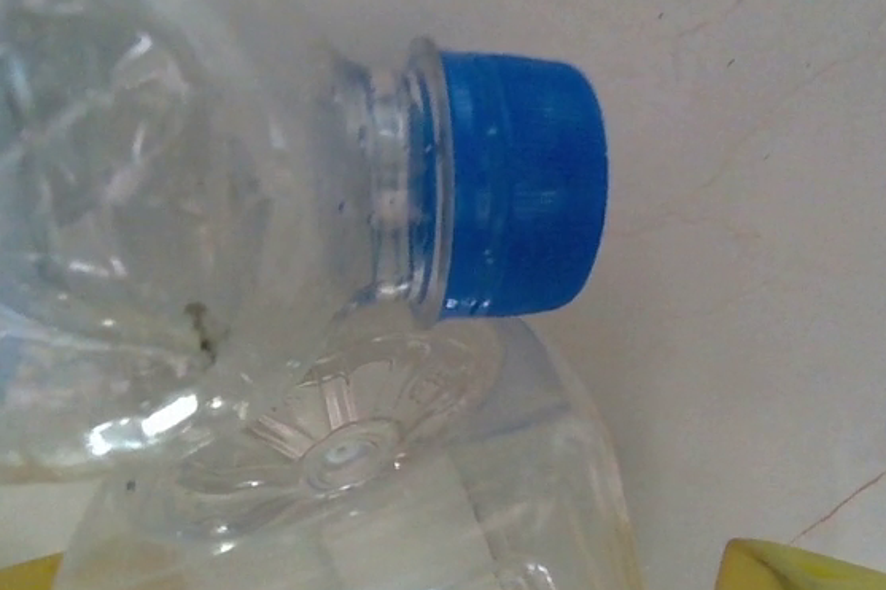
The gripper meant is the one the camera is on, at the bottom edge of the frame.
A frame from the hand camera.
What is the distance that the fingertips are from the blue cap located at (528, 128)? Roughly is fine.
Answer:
About 6 centimeters from the blue cap located at (528, 128).
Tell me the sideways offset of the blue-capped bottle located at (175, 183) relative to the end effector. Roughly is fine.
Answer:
Close to 3 centimeters left.
